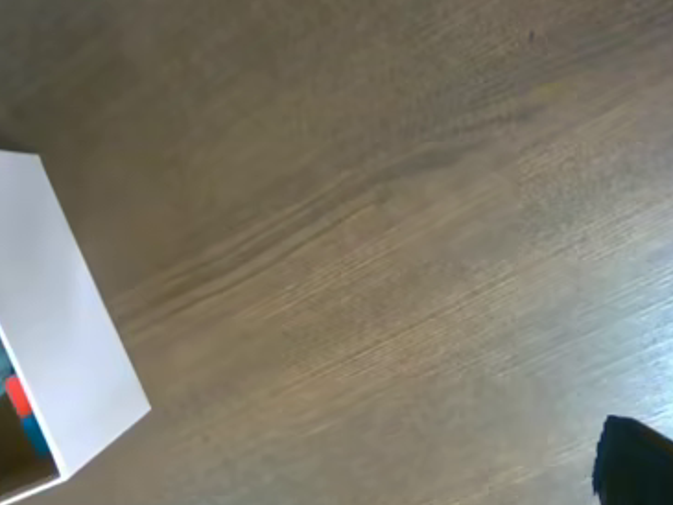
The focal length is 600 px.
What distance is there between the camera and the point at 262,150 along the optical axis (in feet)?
1.194

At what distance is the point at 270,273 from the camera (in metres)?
0.370

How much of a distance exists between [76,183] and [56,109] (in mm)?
51

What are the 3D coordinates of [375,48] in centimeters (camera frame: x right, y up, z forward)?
(2.2, 12.0, 35.2)

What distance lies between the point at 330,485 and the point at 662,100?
293 millimetres

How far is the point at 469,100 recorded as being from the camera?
349 millimetres

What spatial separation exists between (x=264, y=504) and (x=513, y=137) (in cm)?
27.1

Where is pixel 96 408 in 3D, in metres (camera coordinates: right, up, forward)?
(-0.136, -0.088, 0.329)

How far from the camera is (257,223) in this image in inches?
14.50

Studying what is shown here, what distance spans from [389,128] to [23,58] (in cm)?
24.7

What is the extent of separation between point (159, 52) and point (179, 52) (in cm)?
1.4

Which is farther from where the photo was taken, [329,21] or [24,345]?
[329,21]

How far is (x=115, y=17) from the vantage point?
367mm

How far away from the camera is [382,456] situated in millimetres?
372

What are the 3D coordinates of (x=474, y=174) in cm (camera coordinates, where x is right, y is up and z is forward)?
(7.9, 4.5, 35.3)

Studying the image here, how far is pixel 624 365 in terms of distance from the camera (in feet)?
1.159

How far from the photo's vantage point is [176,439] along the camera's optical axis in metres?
0.386

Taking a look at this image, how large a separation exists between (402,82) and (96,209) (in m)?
0.210

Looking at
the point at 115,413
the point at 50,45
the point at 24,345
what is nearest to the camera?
the point at 24,345

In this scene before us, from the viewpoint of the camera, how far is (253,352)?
375 millimetres

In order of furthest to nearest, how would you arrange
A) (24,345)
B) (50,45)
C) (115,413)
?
(50,45), (115,413), (24,345)

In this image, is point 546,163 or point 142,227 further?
point 142,227

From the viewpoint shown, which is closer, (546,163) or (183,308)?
(546,163)
